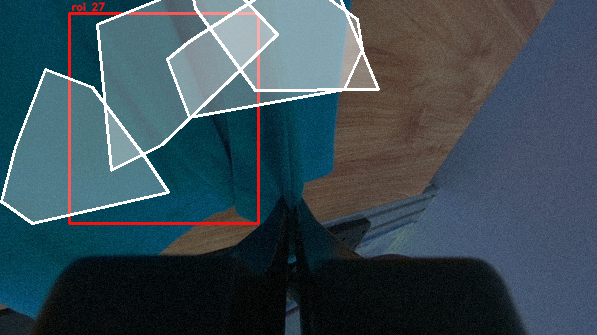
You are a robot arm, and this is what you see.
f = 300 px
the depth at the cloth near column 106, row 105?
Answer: 12.4 centimeters.
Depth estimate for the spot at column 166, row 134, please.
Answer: 14.3 centimeters.
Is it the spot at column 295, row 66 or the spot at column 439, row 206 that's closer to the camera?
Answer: The spot at column 295, row 66.
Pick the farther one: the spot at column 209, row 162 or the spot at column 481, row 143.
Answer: The spot at column 481, row 143.
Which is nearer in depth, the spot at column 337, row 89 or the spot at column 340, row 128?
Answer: The spot at column 337, row 89.
